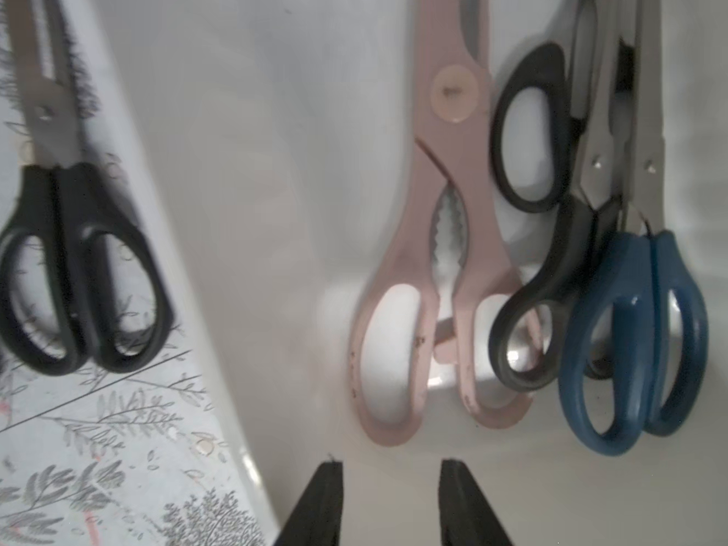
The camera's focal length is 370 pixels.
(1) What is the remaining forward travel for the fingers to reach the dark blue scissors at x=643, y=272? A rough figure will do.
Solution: 2 in more.
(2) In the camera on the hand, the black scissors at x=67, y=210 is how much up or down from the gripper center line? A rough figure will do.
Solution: Looks like 2 in up.
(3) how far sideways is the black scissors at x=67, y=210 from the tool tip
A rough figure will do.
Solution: About 5 in left.
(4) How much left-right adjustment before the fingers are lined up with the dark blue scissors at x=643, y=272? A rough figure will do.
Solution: I'd say 3 in right.
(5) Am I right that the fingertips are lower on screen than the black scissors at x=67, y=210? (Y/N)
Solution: Y.
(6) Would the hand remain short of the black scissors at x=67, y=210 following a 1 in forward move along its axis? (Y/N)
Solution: Y
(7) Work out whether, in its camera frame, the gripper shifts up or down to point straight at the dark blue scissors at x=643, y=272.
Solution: Shift up, then it points at the dark blue scissors at x=643, y=272.
